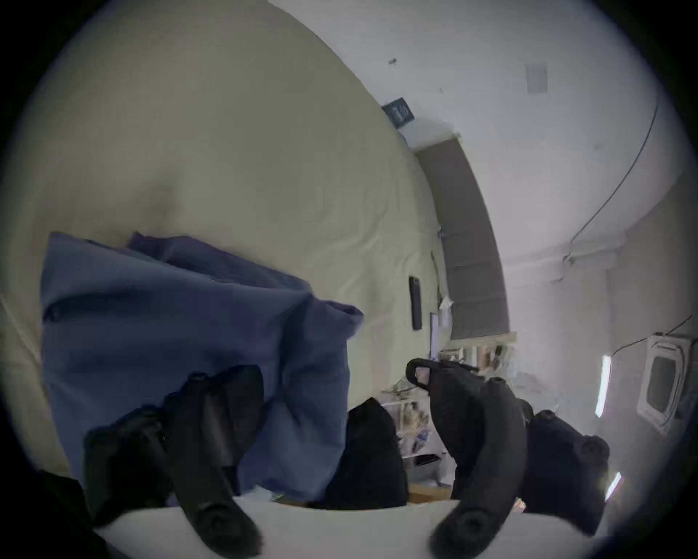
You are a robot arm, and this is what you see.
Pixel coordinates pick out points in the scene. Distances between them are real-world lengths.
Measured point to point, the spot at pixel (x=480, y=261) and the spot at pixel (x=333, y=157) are thirty-two inches apart.
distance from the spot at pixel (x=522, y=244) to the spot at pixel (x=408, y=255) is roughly ninety-six inches
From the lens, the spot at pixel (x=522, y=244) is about seventy-seven inches away.
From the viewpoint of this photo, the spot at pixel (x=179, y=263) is four inches away.
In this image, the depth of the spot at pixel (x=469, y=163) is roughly thirty-five inches.
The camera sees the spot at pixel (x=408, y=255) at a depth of twenty-two inches.
